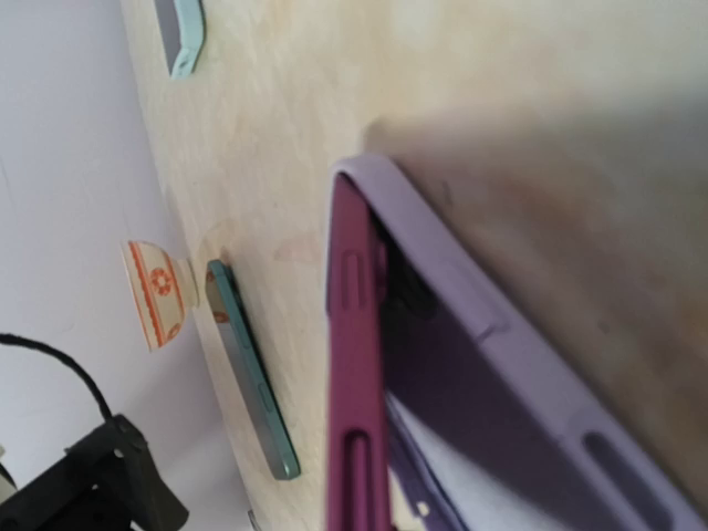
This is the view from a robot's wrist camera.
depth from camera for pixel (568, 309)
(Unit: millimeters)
Roughly 93 mm.

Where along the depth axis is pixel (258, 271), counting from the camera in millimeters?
Maybe 287 mm.

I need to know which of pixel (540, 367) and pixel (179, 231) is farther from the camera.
It would be pixel (179, 231).

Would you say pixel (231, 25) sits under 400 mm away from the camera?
yes

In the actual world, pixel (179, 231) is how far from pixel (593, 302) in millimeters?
Straight line: 517 mm.

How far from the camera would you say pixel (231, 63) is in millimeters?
Roughly 240 mm from the viewpoint.

